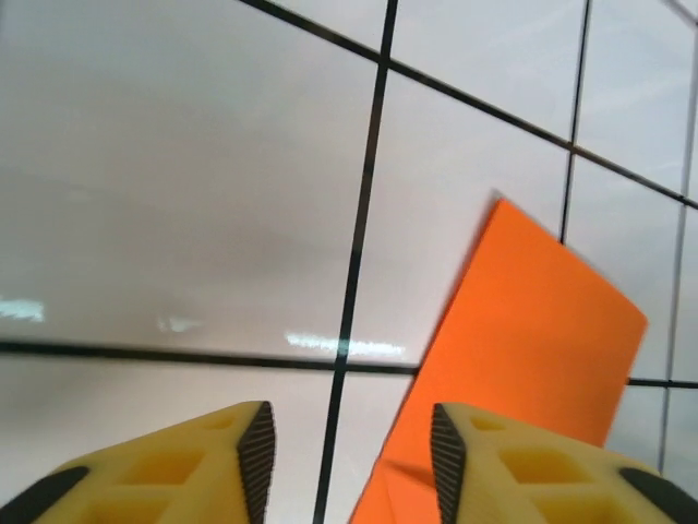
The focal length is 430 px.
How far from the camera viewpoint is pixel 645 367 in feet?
0.712

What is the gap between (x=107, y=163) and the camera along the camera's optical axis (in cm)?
10.4

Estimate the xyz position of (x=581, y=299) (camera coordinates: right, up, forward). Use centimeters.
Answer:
(10.5, -1.6, 19.1)

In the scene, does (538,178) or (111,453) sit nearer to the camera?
(111,453)

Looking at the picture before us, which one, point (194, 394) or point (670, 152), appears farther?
point (670, 152)

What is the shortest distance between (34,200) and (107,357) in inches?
1.57

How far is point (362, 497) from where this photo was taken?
5.44 inches

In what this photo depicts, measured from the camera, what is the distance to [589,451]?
0.068 m

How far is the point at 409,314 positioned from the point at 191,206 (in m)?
0.078

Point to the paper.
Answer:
[534,337]

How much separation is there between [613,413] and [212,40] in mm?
227

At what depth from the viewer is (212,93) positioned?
115mm

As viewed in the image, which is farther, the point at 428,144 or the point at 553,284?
the point at 553,284

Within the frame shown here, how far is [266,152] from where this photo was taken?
123 millimetres

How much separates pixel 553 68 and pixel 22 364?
0.210m

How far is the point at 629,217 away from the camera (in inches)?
8.24

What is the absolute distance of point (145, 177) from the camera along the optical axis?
0.353ft

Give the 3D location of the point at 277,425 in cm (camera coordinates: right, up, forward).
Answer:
(-2.0, -4.6, 12.4)
